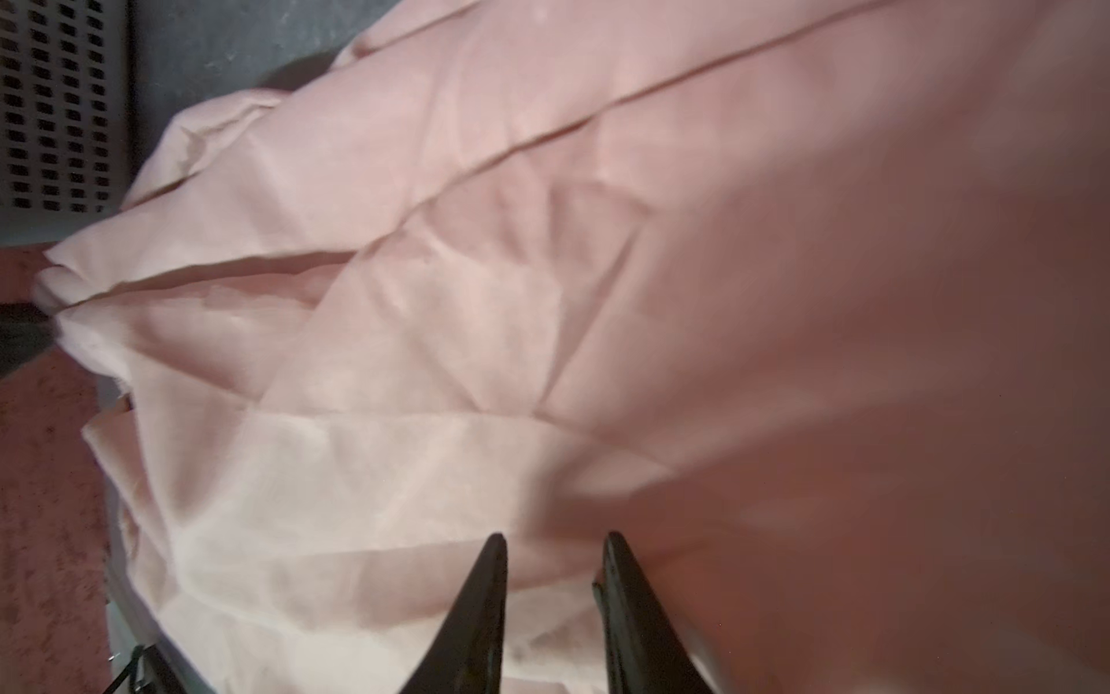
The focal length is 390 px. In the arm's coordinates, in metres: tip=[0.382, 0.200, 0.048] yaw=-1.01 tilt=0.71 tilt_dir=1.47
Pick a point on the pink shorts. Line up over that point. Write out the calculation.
Pink shorts: pixel (480, 270)
Where the gripper would land: (571, 533)
Offset right in the picture ≈ -0.014 m
Offset up in the picture ≈ 0.066 m
Picture right, in the arm's axes = (cos(yaw), sin(yaw)) = (cos(-1.01), sin(-1.01)) = (0.532, -0.847)
Picture up, in the arm's axes = (-sin(yaw), cos(yaw)) = (0.847, 0.532)
Move = offset right × picture right + offset up × picture up = -0.014 × (0.532, -0.847) + 0.066 × (0.847, 0.532) = (0.048, 0.047) m
New position = tip + move = (0.382, 0.200) + (0.048, 0.047) = (0.430, 0.247) m
Distance to move = √(0.048² + 0.047²) = 0.067 m
Lined up to begin with (within 0.02 m)? 0.067 ≥ 0.02, so no
